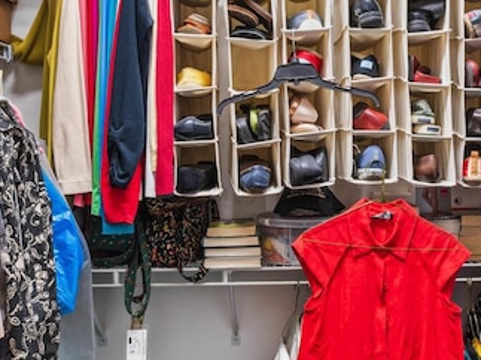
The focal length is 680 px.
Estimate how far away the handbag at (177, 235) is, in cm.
226.0
